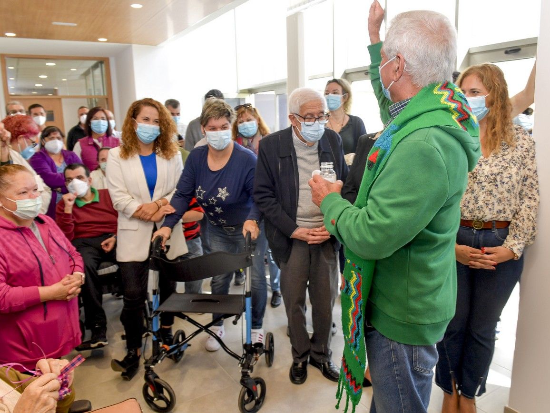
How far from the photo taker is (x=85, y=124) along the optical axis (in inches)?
187

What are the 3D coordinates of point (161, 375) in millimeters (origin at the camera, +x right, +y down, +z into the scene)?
(-721, 1071, 2685)

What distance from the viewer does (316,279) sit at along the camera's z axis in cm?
248

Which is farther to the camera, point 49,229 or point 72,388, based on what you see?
point 49,229

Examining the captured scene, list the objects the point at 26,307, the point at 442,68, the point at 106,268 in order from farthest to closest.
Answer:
1. the point at 106,268
2. the point at 26,307
3. the point at 442,68

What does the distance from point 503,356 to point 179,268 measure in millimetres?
2191

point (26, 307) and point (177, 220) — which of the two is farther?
point (177, 220)

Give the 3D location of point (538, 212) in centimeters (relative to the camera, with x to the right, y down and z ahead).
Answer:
(119, 3, 186)

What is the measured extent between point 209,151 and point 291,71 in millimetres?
3309

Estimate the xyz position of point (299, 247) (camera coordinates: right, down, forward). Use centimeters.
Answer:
(14, 24, 243)

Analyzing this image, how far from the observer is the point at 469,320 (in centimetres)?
199

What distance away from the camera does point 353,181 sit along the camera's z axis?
7.50 feet

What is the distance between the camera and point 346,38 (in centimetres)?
542

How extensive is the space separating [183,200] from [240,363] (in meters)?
1.05

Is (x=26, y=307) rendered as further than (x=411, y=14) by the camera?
Yes

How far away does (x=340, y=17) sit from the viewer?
5416mm

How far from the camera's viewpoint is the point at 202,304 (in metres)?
2.33

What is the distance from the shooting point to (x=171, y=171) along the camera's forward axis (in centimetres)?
281

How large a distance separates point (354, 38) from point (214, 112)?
3317 millimetres

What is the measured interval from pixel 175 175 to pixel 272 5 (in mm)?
5307

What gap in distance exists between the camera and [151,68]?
28.1ft

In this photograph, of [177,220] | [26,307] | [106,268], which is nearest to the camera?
[26,307]

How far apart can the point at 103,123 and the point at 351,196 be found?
344cm
